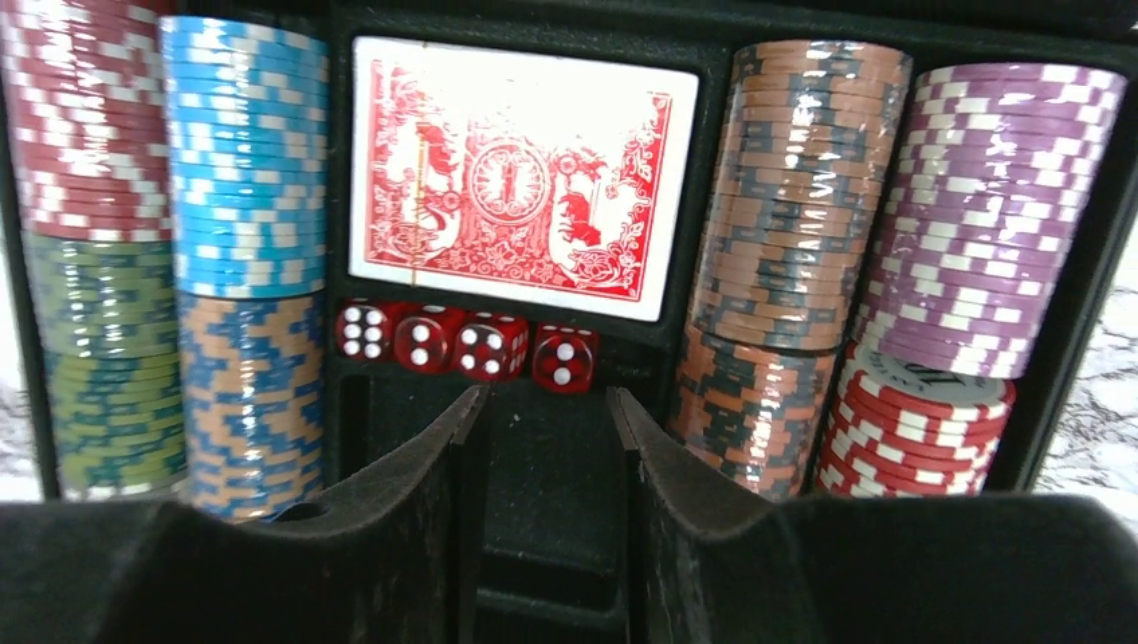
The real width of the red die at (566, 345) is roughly 1.7 cm.
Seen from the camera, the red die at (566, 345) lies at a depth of 16.5 cm.
